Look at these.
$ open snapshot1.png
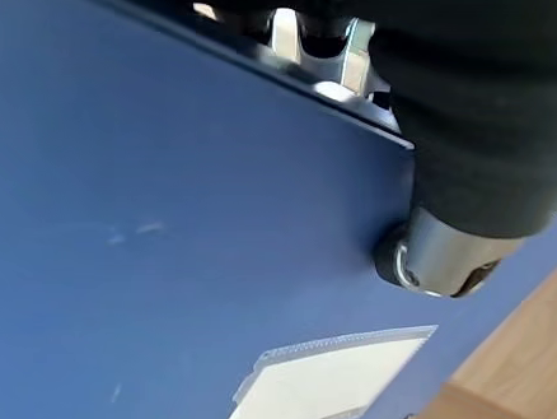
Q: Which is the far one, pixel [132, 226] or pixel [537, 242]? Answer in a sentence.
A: Of pixel [132, 226] and pixel [537, 242], the camera is farther from pixel [537, 242].
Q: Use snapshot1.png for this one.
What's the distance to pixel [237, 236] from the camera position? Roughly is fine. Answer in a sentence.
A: Along the camera's viewing axis, pixel [237, 236] is 86mm out.
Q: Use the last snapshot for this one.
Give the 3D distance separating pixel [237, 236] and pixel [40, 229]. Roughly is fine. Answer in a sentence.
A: A string stretched from pixel [237, 236] to pixel [40, 229] would measure 36mm.
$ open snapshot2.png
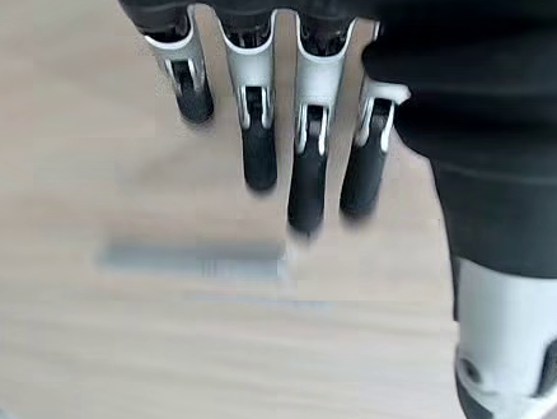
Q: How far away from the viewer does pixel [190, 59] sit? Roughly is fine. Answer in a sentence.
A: The depth of pixel [190, 59] is 139mm.
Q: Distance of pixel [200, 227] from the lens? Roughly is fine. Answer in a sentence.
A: The distance from the camera to pixel [200, 227] comes out to 272mm.
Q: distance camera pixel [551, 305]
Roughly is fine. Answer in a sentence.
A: The scene depth at pixel [551, 305] is 67mm.
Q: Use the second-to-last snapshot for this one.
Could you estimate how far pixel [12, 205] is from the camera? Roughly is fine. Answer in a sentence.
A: The depth of pixel [12, 205] is 65mm.
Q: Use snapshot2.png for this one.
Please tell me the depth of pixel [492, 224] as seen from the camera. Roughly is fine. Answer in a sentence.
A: Pixel [492, 224] lies at roughly 63mm from the camera.
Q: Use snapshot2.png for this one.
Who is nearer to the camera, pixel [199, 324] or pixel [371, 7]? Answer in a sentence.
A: Of pixel [199, 324] and pixel [371, 7], nearest the camera position is pixel [371, 7].
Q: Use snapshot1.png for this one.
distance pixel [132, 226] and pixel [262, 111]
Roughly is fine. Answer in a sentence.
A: The actual distance between pixel [132, 226] and pixel [262, 111] is close to 32mm.
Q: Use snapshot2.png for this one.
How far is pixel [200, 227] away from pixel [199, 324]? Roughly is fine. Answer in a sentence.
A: The distance of pixel [200, 227] from pixel [199, 324] is about 120mm.
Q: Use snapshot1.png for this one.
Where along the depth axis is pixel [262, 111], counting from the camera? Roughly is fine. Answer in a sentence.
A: Looking through the camera, pixel [262, 111] is about 72mm away.
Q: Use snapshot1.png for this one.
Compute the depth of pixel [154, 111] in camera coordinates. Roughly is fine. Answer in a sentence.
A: In camera coordinates, pixel [154, 111] has a depth of 69mm.
